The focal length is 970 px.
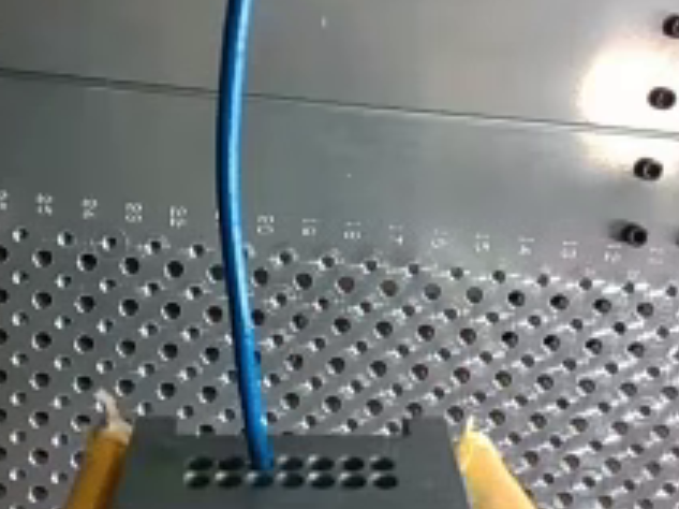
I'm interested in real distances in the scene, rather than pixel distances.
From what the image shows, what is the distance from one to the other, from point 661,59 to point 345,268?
0.163 meters

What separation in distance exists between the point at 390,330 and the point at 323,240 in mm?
55

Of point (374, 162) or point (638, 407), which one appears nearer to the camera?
point (374, 162)

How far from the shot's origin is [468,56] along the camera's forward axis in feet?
1.407

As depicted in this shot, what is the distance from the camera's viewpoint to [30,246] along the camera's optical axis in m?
0.435

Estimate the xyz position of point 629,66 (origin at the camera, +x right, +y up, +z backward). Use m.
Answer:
(0.124, 0.081, -0.435)

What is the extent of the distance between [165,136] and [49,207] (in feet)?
0.203

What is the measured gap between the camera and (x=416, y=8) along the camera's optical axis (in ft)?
1.388

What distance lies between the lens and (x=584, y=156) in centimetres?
44.3

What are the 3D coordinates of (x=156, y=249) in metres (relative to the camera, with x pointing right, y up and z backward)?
(-0.084, 0.002, -0.442)

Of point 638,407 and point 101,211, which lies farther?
point 638,407

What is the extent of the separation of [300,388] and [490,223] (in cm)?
11.7

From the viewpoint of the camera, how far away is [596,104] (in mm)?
438

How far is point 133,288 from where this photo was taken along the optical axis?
0.443 m

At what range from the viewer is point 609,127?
1.448 feet

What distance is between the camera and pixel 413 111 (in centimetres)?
43.4
